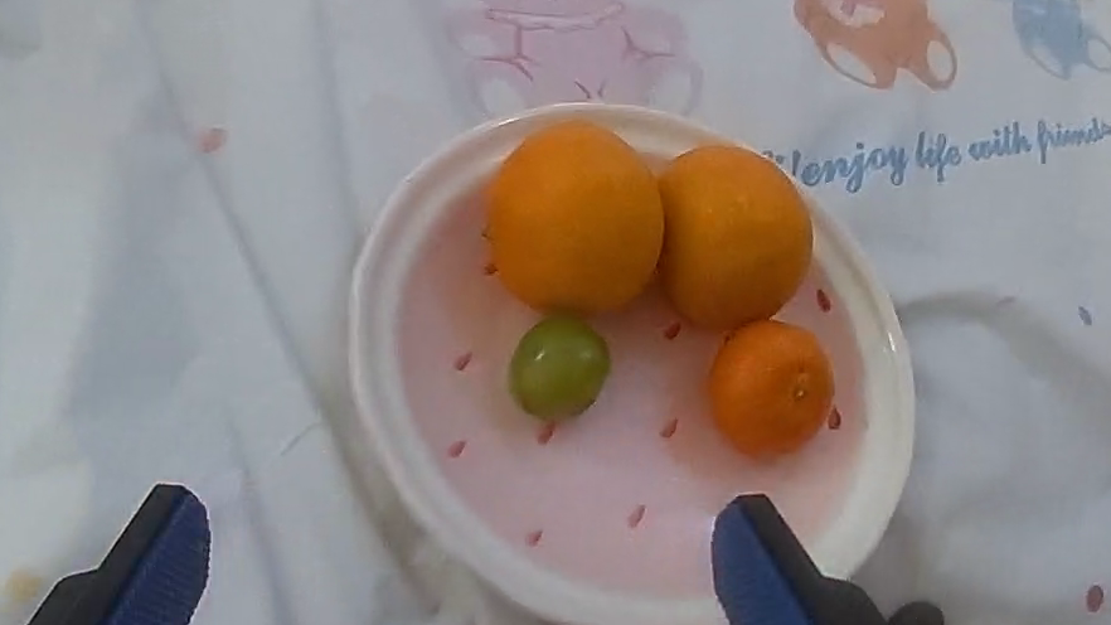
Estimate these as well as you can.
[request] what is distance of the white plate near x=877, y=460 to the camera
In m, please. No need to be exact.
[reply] 0.24 m.
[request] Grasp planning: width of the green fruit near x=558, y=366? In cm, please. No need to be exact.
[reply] 3 cm.
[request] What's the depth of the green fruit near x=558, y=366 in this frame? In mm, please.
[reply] 237 mm.
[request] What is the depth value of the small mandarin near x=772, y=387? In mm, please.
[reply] 231 mm.
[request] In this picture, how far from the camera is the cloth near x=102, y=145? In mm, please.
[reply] 266 mm.
